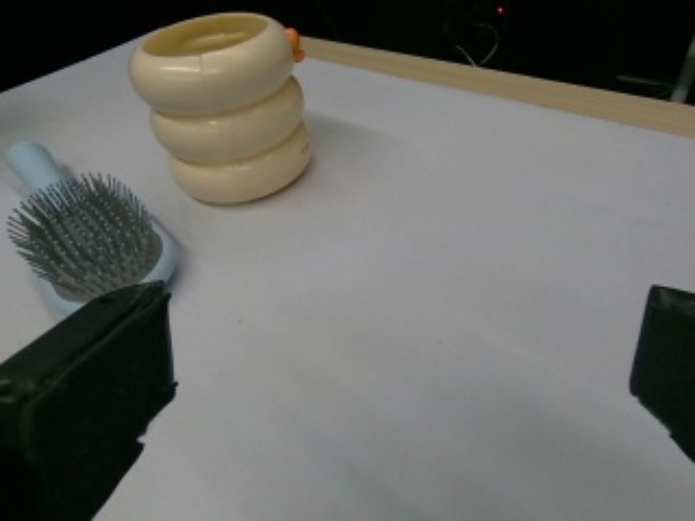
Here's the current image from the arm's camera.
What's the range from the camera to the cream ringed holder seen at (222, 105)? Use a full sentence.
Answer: Seen from the camera, the cream ringed holder seen at (222, 105) lies at a depth of 0.274 m.
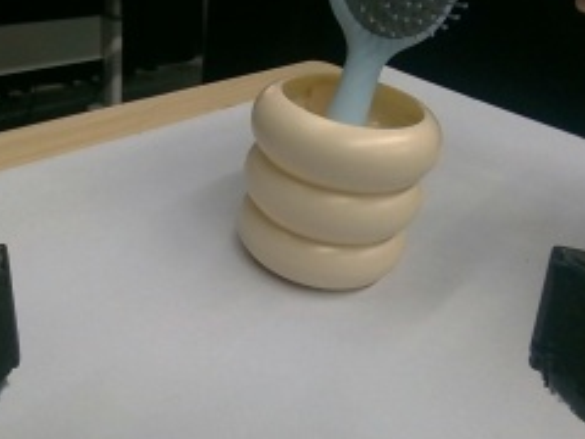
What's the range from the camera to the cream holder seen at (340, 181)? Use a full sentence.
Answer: Seen from the camera, the cream holder seen at (340, 181) lies at a depth of 0.265 m.
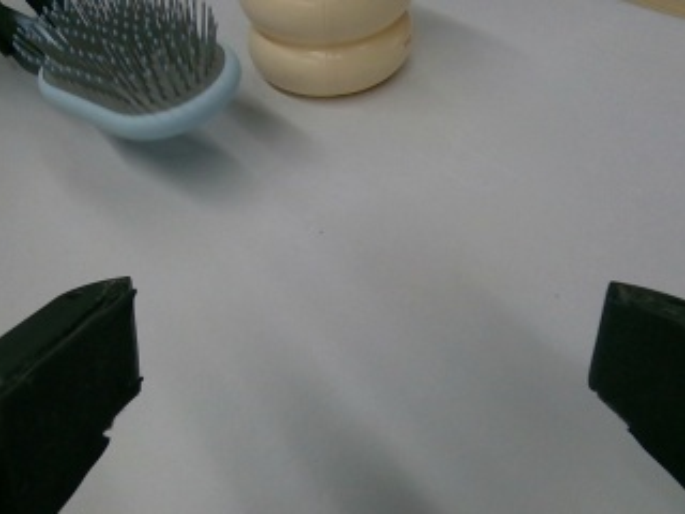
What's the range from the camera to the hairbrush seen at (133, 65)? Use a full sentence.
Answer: Seen from the camera, the hairbrush seen at (133, 65) lies at a depth of 0.206 m.
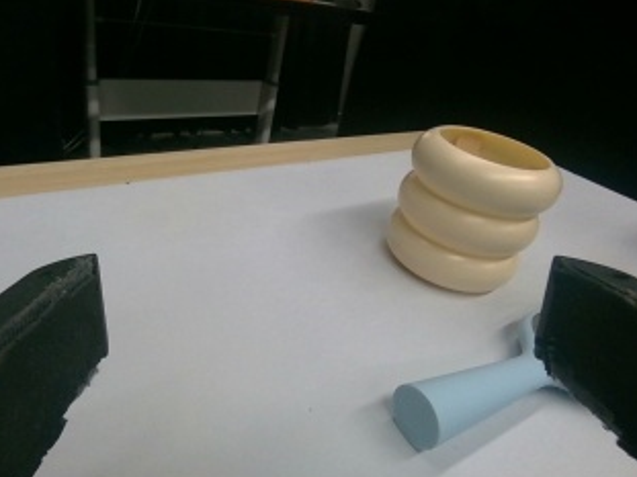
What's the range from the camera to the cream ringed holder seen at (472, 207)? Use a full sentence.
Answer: Seen from the camera, the cream ringed holder seen at (472, 207) lies at a depth of 0.301 m.
